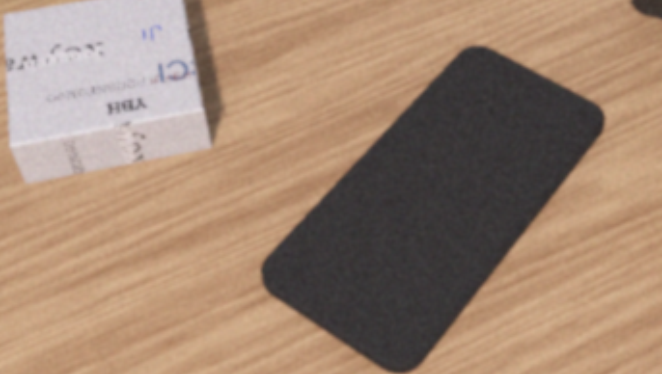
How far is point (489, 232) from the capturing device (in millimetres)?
445

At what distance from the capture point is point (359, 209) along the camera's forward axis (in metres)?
0.46

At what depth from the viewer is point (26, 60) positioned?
0.49m

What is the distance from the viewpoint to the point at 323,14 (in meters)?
0.53

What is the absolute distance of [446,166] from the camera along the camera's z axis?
465 mm

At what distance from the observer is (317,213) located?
1.493 feet
